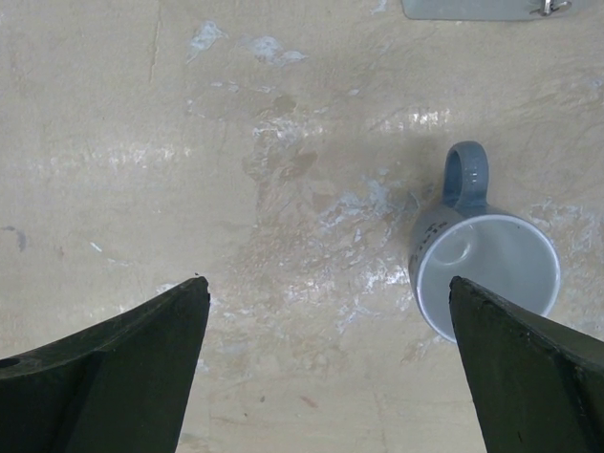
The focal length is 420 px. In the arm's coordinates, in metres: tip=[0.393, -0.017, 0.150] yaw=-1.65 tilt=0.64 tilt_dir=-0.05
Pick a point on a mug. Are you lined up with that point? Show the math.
Mug: at (474, 243)
Where the gripper would land if lowered vertically: (333, 238)
Error right in the picture ≈ 0.094 m
Error up in the picture ≈ -0.002 m
Picture right, in the arm's axes = (cos(yaw), sin(yaw)) = (cos(-1.65), sin(-1.65)) = (-0.079, -0.997)
Picture up, in the arm's axes = (-sin(yaw), cos(yaw)) = (0.997, -0.079)
Move = error right · picture right + error up · picture up = 0.094 · (-0.079, -0.997) + (-0.002) · (0.997, -0.079) = (-0.009, -0.094) m
New position = tip + move = (0.393, -0.017) + (-0.009, -0.094) = (0.384, -0.111) m
Distance to move = √((-0.009)² + (-0.094)²) = 0.094 m
Lined up (within 0.02 m)? 0.094 ≥ 0.02, so no
